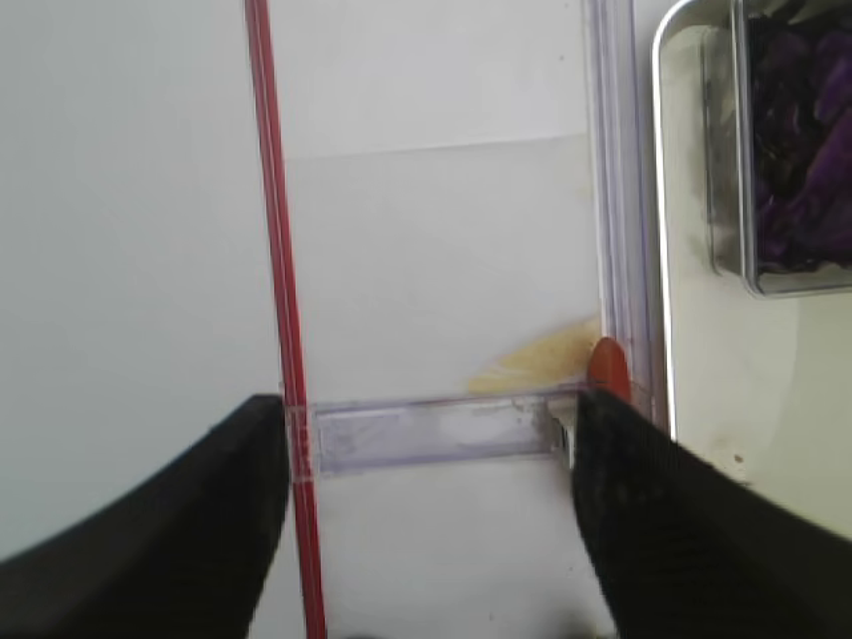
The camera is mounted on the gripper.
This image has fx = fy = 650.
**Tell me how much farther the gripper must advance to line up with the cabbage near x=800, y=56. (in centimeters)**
20.4 centimetres

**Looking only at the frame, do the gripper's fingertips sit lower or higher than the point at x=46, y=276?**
lower

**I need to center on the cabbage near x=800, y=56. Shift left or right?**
right

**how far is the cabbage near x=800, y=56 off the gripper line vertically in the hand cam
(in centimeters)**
up by 6.0 centimetres

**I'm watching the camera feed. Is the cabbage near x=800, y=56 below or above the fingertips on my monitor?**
above

